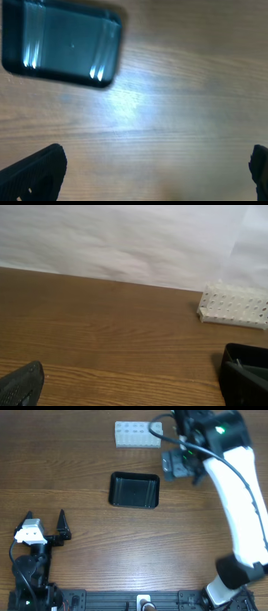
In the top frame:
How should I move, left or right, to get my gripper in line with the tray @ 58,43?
left

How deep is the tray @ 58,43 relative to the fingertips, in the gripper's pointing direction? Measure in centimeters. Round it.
around 27 centimeters

